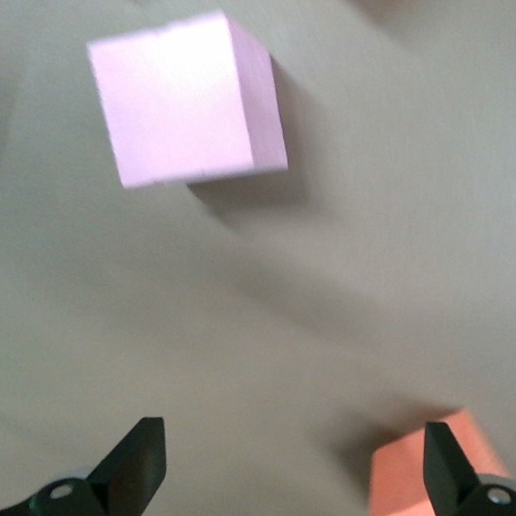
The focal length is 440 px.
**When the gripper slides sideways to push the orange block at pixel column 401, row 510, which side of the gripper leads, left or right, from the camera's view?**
right

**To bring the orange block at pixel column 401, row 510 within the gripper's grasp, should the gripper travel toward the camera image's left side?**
no

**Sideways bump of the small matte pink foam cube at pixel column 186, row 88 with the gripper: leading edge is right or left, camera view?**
left

